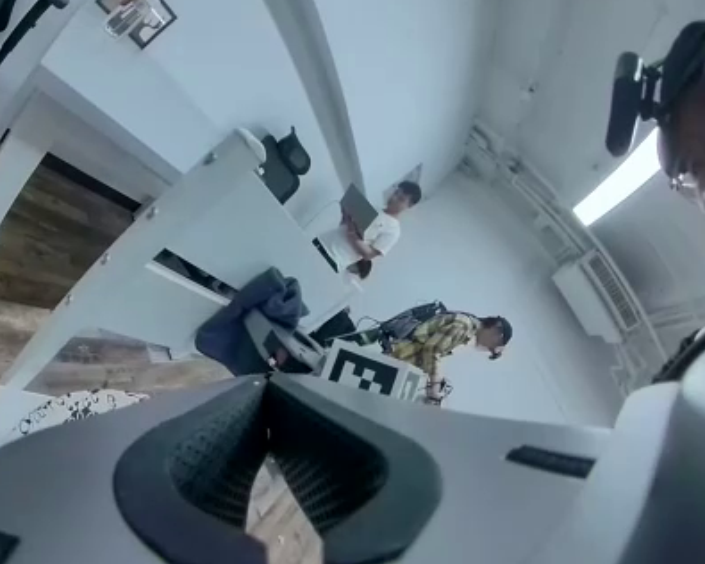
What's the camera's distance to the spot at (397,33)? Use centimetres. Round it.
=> Its depth is about 123 cm.
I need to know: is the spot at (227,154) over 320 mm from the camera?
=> No
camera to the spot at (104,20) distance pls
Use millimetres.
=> Around 287 mm.
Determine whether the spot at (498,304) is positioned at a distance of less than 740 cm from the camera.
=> Yes
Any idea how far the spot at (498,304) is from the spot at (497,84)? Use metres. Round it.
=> Close to 2.31 m.
